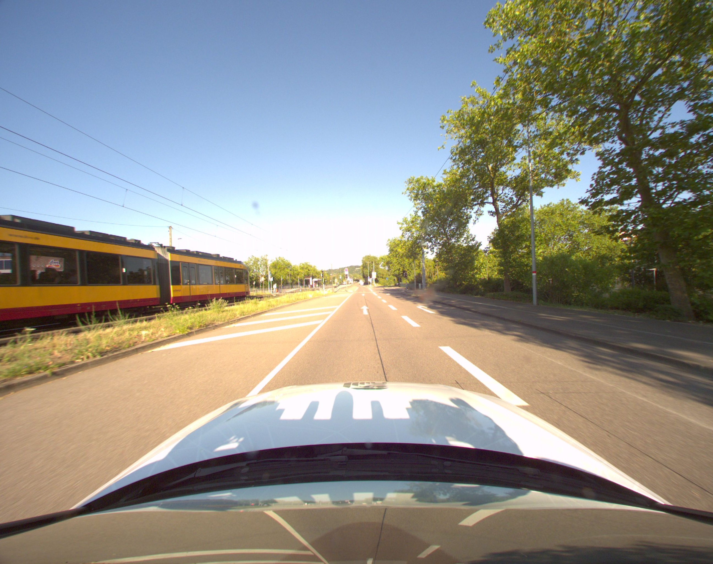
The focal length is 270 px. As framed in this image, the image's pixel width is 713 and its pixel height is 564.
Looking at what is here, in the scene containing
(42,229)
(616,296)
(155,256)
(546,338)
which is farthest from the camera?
(155,256)

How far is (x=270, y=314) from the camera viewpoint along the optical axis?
1333cm

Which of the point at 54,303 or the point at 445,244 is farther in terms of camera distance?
the point at 445,244

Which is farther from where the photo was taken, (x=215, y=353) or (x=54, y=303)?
(x=54, y=303)

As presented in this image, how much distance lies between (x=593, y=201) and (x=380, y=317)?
940 cm

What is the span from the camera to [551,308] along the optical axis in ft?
38.4

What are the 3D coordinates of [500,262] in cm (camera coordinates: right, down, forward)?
(965, -120, 1847)

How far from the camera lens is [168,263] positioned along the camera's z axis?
1530cm

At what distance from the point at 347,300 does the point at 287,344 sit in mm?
15420

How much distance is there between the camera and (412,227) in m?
26.6

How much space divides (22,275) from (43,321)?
2.60 meters

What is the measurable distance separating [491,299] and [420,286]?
2666 centimetres

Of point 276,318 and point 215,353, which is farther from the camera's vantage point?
point 276,318

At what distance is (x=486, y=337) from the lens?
7159 millimetres

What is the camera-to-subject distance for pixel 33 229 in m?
9.07

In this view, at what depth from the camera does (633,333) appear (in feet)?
21.6

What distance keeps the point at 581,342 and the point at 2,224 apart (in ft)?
55.1

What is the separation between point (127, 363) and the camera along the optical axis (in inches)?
206

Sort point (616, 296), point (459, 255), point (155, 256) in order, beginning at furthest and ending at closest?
point (459, 255)
point (155, 256)
point (616, 296)

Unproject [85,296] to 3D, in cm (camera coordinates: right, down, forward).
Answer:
(-1084, 62, 1047)

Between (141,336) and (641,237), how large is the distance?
1664 cm

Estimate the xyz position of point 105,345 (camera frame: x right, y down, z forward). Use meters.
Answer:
(-5.20, 1.30, 5.42)

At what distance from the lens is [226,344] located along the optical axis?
6.82m
